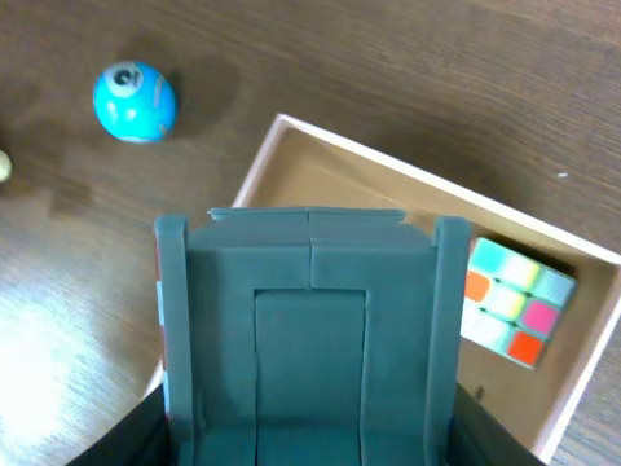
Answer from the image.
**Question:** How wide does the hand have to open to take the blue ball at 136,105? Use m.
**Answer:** 0.06 m.

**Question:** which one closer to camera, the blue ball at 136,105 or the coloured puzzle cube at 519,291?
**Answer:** The coloured puzzle cube.

